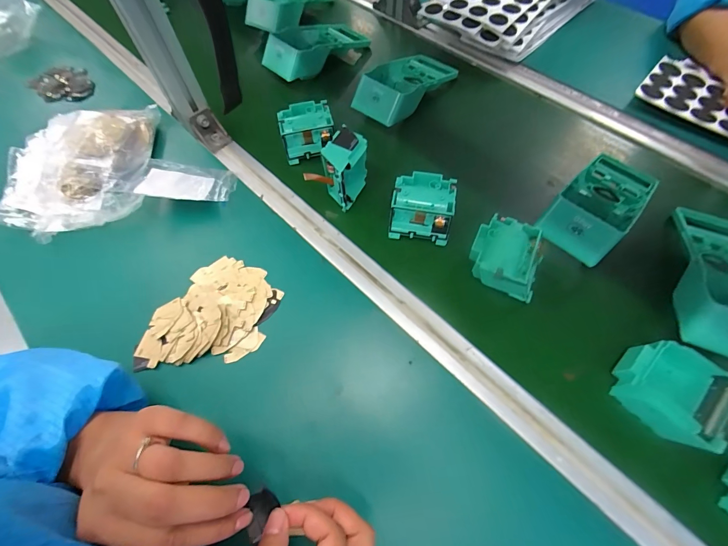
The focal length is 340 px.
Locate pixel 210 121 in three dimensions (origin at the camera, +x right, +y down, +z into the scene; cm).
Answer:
(-22.5, -22.3, 49.2)

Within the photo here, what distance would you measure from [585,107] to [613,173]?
155mm

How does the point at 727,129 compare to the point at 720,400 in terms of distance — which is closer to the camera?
the point at 720,400

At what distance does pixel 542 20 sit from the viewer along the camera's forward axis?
0.573 meters

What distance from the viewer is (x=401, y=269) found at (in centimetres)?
42.7

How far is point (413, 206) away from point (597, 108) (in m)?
0.365

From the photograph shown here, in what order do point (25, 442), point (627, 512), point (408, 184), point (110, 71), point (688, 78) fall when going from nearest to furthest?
point (25, 442), point (627, 512), point (408, 184), point (688, 78), point (110, 71)

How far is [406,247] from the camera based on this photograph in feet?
1.380

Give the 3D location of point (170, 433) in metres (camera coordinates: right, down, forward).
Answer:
(-0.121, 0.100, 0.209)

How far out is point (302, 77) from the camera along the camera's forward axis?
0.551 metres

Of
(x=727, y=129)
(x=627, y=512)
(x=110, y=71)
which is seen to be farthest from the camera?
(x=110, y=71)

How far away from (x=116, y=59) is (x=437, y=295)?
705 mm

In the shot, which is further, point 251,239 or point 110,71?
point 110,71

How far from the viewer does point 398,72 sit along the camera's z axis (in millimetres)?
536

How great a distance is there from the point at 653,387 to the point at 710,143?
387 millimetres

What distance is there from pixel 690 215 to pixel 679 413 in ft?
0.830

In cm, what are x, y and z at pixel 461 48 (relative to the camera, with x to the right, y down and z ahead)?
(16.9, -39.0, 58.2)

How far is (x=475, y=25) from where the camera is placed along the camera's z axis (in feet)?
1.761

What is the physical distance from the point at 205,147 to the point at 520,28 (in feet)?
1.726

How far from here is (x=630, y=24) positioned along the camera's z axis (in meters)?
0.621

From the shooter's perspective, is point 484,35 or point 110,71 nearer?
point 484,35

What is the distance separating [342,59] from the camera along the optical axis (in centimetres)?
58.5

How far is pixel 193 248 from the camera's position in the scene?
1.469ft
